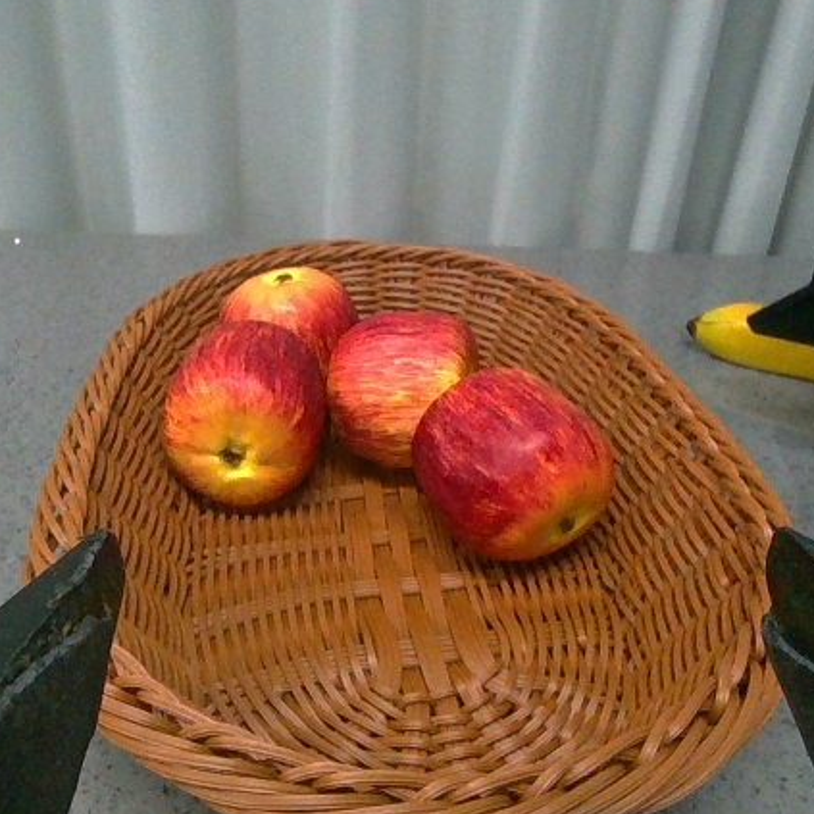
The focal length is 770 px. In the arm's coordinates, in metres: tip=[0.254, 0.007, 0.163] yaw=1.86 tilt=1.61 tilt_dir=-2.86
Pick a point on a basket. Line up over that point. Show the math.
Basket: at (383, 784)
Spot straight below the gripper: below the picture
Gap right in the picture ~ -0.002 m
Gap up in the picture ~ 0.020 m
Picture right, in the arm's axes = (cos(yaw), sin(yaw)) = (cos(1.86), sin(1.86)) = (-0.285, 0.958)
Picture up, in the arm's axes = (-sin(yaw), cos(yaw)) = (-0.958, -0.285)
Move = gap right * picture right + gap up * picture up = -0.002 * (-0.285, 0.958) + 0.020 * (-0.958, -0.285) = (-0.019, -0.008) m
Target = tip + move = (0.254, 0.007) + (-0.019, -0.008) = (0.235, -0.001) m
Length of the move = sqrt((-0.019)**2 + (-0.008)**2) = 0.021 m
Lined up already (within 0.02 m)? 0.021 >= 0.02, so no
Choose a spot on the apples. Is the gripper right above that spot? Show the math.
Apples: at (508, 458)
Spot straight below the gripper: below the picture
Gap right in the picture ~ 0.045 m
Gap up in the picture ~ 0.142 m
Picture right, in the arm's axes = (cos(yaw), sin(yaw)) = (cos(1.86), sin(1.86)) = (-0.285, 0.958)
Picture up, in the arm's axes = (-sin(yaw), cos(yaw)) = (-0.958, -0.285)
Move = gap right * picture right + gap up * picture up = 0.045 * (-0.285, 0.958) + 0.142 * (-0.958, -0.285) = (-0.149, 0.003) m
Target = tip + move = (0.254, 0.007) + (-0.149, 0.003) = (0.105, 0.010) m
Length of the move = sqrt((-0.149)**2 + 0.003**2) = 0.149 m
Lined up (within 0.02 m)? 0.149 >= 0.02, so no
